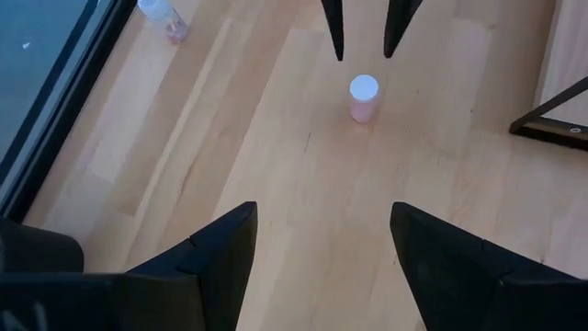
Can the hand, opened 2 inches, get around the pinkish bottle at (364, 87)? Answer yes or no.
Yes
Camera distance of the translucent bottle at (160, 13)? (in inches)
14.3 inches
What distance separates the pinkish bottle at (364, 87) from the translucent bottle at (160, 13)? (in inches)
10.7 inches
